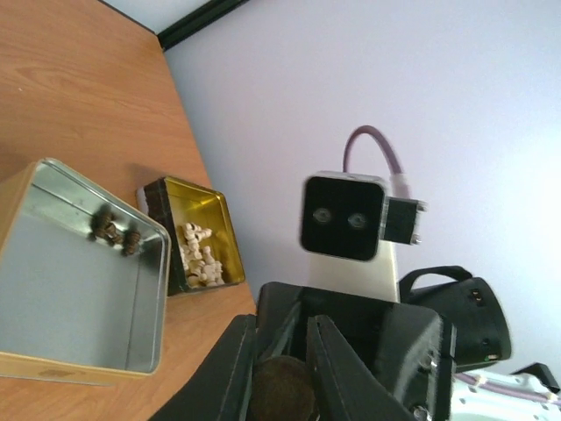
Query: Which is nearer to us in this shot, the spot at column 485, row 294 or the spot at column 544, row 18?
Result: The spot at column 485, row 294
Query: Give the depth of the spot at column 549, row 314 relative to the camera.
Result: 62.1 cm
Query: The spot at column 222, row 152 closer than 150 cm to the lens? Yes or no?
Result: Yes
